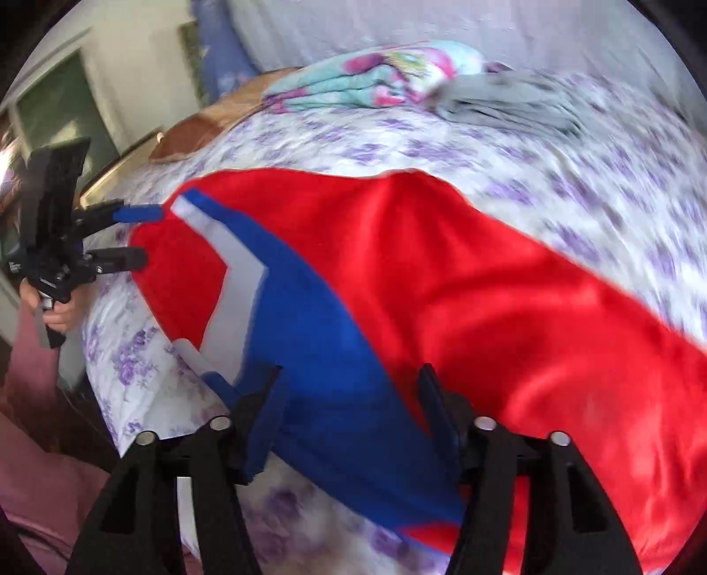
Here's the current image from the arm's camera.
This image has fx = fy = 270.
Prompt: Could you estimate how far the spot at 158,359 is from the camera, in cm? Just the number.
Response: 13.3

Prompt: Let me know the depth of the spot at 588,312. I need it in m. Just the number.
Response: 0.099

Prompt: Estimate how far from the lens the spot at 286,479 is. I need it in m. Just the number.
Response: 0.089

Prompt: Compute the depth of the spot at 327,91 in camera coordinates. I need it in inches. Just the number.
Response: 16.7

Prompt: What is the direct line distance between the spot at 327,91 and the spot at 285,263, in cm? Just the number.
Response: 48.3

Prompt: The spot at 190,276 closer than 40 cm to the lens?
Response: yes

